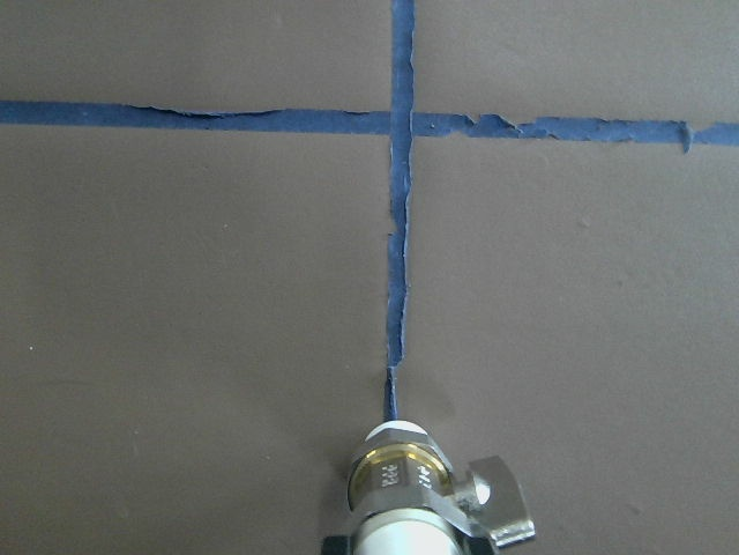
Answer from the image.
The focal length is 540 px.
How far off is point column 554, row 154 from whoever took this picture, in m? 0.234 meters
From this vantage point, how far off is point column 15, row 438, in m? 0.227 meters
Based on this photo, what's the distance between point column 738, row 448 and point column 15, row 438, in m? 0.314 meters
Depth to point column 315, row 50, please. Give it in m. 0.231 meters
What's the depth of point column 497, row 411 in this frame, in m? 0.234 meters
